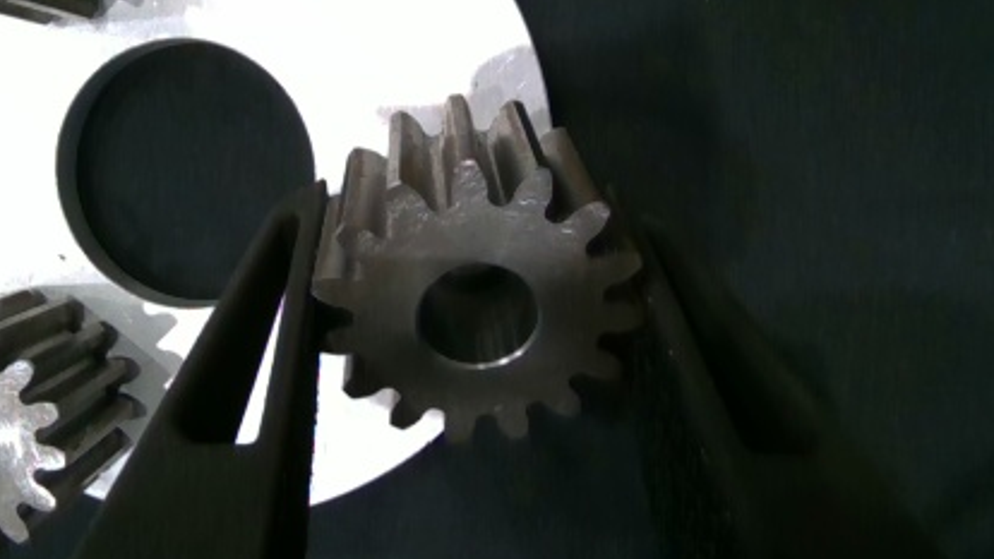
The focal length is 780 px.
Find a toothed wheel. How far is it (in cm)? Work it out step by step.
Position in the image: (471, 181)
Endpoints: (334, 331), (608, 209)
Span in pixels = sqrt((608 - 334)^2 + (331 - 209)^2) = 300 px
Actual span ≈ 3.7 cm
Distance from the camera = focal length * actual span / span in pixels = 780 * 3.7 / 300 = 9.6 cm
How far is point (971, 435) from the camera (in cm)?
14.7
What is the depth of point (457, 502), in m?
0.16
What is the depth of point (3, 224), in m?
0.15
